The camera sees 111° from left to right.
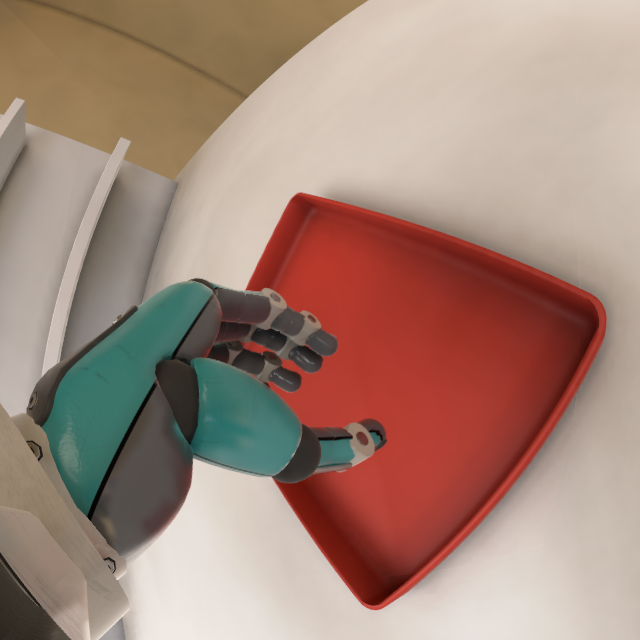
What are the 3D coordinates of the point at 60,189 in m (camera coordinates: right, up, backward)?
(-0.579, 0.291, -0.539)

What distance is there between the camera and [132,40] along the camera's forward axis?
1312 millimetres

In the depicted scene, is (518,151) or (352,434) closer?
(352,434)

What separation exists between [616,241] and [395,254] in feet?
0.386

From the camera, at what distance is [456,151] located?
0.549 ft

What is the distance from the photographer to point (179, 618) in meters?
0.275

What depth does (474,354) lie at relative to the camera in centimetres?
13.4

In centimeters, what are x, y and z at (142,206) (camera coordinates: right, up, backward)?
(-42.5, 27.2, -68.3)

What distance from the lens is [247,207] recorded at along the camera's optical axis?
358 mm

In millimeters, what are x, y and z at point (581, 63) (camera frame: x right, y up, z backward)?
(152, 150, -107)

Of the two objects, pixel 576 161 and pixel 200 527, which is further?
pixel 200 527

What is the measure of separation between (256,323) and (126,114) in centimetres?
198.1

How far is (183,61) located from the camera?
1.565 meters

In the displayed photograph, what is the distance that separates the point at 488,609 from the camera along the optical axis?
0.091 metres

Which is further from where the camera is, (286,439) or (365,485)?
(365,485)

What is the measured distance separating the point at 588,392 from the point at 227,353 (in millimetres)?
139

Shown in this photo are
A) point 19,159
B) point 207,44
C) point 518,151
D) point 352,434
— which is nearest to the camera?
point 352,434

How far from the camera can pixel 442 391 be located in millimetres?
141

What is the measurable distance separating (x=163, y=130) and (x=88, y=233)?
4.850ft

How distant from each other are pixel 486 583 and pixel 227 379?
14.1cm

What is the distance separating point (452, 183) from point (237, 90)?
2343mm

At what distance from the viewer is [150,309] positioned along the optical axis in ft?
0.214

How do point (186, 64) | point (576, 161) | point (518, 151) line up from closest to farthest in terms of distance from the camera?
point (576, 161) < point (518, 151) < point (186, 64)
